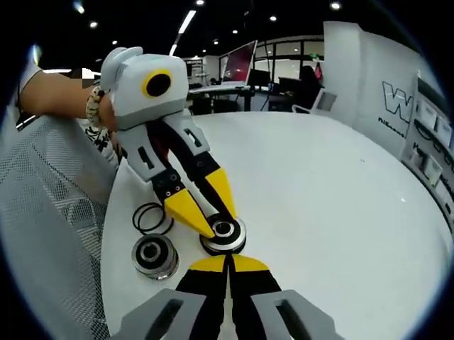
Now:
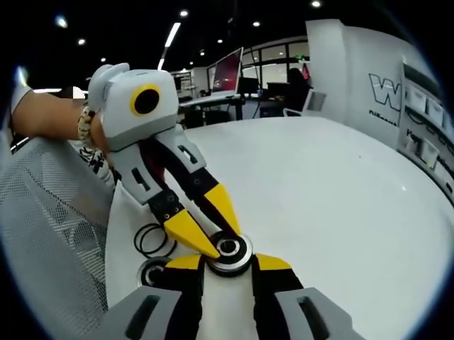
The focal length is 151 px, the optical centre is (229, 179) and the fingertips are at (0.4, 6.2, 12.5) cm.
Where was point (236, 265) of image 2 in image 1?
[229, 247]
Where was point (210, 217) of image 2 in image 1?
[208, 199]
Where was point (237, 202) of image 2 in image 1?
[236, 189]
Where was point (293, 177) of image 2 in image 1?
[294, 172]
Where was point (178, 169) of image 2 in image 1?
[182, 151]
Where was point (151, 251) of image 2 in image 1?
[148, 228]
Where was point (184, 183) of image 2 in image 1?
[186, 164]
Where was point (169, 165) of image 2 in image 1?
[174, 146]
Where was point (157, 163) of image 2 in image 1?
[162, 144]
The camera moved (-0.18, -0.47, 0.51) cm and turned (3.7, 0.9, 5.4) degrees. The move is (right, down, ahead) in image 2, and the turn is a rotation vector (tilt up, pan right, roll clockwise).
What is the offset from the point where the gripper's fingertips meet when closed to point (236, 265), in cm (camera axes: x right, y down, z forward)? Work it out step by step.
In image 1: (229, 247)
Lens distortion: too large to triangulate
Depth ≈ 10.5 cm
Right of the camera ≈ 0.6 cm
Down from the camera ≈ 6.8 cm
Offset = (right, down, depth) - fingertips = (0.6, 6.8, 10.5) - (0.4, 6.2, 12.5) = (0.2, 0.6, -2.0) cm
Would the fingertips close on that exact spot? yes
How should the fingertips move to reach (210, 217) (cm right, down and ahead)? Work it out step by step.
In image 1: (208, 199)
Lens distortion: small
With the camera's turn undone = (208, 199) rotated by (-3.7, -0.9, -5.4) degrees = (208, 211)
Shift in y = 211 - 217 = -6 px, too small to triangulate
Depth ≈ 13.4 cm
Right of the camera = (x - centre x) × depth / focal length = (210 - 229) × 13.4 / 151 = -1.7 cm
Down from the camera = (y - centre y) × depth / focal length = (217 - 179) × 13.4 / 151 = 3.4 cm
Offset = (right, down, depth) - fingertips = (-1.7, 3.4, 13.4) - (0.4, 6.2, 12.5) = (-2.1, -2.8, 0.9) cm
Would the fingertips close on that exact spot? no
